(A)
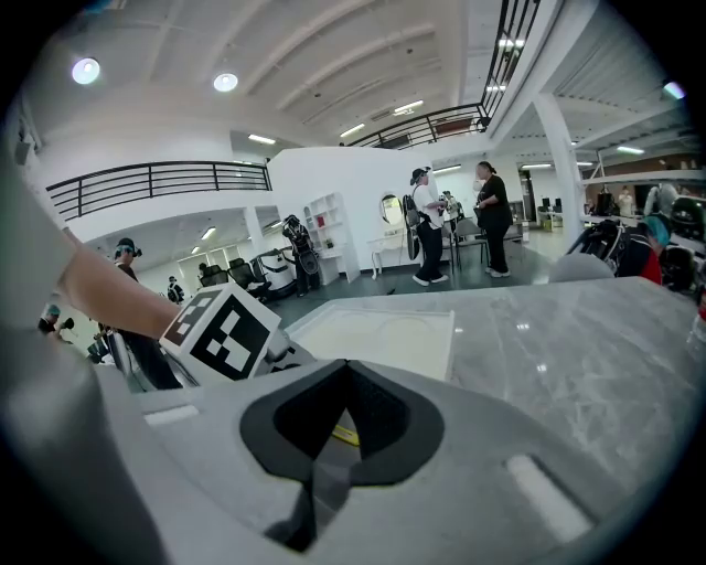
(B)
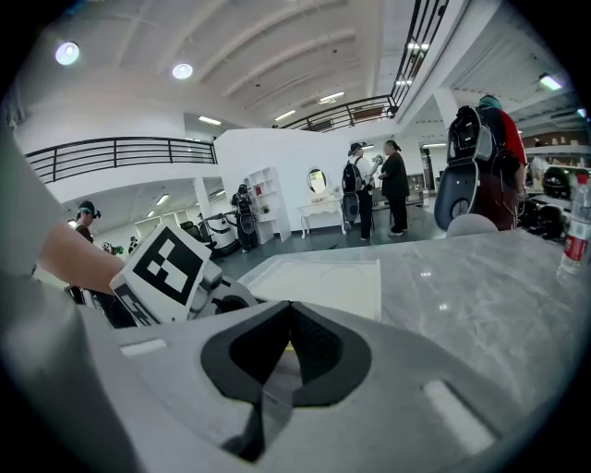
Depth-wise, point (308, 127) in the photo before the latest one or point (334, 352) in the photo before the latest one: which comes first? Looking at point (308, 127) in the photo before the latest one and point (334, 352) in the photo before the latest one, what sits nearer the lens is point (334, 352) in the photo before the latest one.
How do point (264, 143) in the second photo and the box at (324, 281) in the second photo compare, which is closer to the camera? Comparing point (264, 143) in the second photo with the box at (324, 281) in the second photo, the nearer to the camera is the box at (324, 281) in the second photo.
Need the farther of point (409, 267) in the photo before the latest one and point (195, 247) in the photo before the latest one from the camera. Between point (195, 247) in the photo before the latest one and point (409, 267) in the photo before the latest one, the one that lies farther from the camera is point (195, 247) in the photo before the latest one.
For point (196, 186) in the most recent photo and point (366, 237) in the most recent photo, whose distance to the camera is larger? Looking at point (196, 186) in the most recent photo and point (366, 237) in the most recent photo, the one further back is point (196, 186) in the most recent photo.
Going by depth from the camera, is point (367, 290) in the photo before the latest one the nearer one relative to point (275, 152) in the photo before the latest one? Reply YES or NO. YES
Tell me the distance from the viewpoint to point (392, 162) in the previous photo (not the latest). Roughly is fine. The distance from the camera to point (392, 162) in the previous photo (not the latest) comes out to 2.7 metres.
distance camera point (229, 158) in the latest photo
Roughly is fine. The camera is separated from point (229, 158) in the latest photo by 3.7 metres.
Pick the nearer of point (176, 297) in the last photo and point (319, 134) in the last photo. When point (176, 297) in the last photo and point (319, 134) in the last photo are compared by distance to the camera, the closer is point (176, 297) in the last photo.
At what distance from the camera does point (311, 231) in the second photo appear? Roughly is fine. The estimated depth of point (311, 231) in the second photo from the camera is 3.5 metres.
